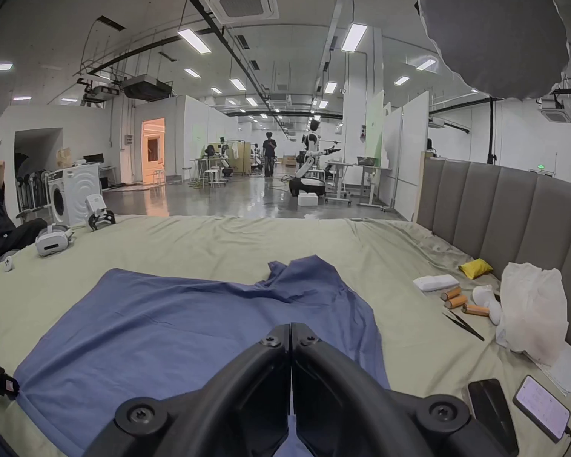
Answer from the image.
Query: Locate any shirt with one point. Format: JSON
Result: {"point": [175, 326]}
Query: Tell me the distance between point <217, 55> and point <216, 200>. In inches, please. Format: JSON
Result: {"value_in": 199.2}
